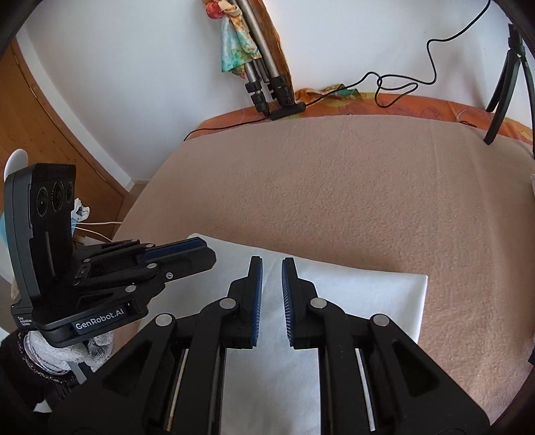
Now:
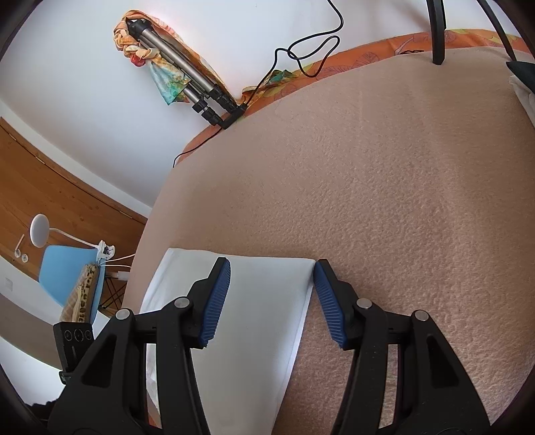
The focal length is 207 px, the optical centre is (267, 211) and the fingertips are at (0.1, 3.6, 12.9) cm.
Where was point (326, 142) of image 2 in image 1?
[413, 178]
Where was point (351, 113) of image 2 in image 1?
[430, 160]
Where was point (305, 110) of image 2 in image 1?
[384, 138]
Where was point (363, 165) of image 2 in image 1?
[444, 208]
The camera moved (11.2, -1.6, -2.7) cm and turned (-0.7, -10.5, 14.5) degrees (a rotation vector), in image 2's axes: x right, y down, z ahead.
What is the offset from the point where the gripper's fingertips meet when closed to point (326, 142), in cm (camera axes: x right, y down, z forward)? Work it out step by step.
Same point in image 1: (413, 178)
Lens distortion: too large to triangulate
Depth ≈ 16.8 cm
Right of the camera ≈ 5.1 cm
Down from the camera ≈ -6.0 cm
From the fingertips = (right, down, depth) − fingertips = (5.1, -6.0, 16.8) − (0.1, 3.6, 12.9) = (5.0, -9.6, 3.9) cm
Between the fingers? no
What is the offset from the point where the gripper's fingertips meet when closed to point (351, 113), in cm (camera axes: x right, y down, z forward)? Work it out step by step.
Same point in image 1: (430, 160)
Lens distortion: too large to triangulate
Depth ≈ 16.4 cm
Right of the camera ≈ 7.7 cm
Down from the camera ≈ -9.0 cm
From the fingertips = (right, down, depth) − fingertips = (7.7, -9.0, 16.4) − (0.1, 3.6, 12.9) = (7.6, -12.6, 3.5) cm
Between the fingers? no
